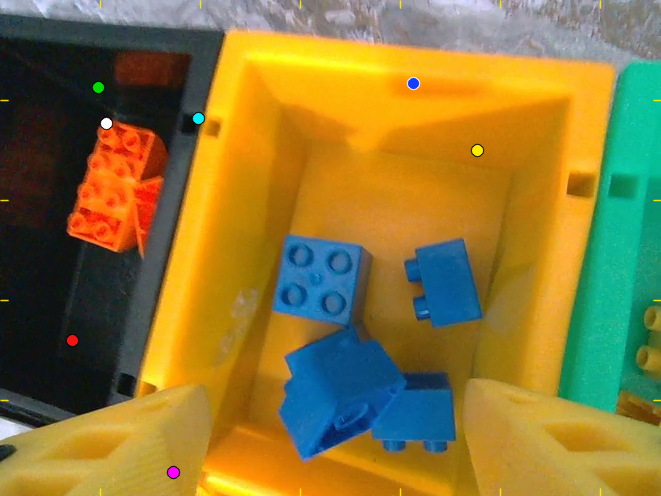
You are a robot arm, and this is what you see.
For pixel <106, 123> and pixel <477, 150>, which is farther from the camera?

pixel <106, 123>

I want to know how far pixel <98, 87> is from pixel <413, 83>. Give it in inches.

6.1

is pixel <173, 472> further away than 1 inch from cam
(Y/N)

Y

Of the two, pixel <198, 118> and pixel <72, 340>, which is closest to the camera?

pixel <198, 118>

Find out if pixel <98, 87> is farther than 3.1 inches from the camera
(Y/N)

Y

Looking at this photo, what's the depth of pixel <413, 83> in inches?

4.9

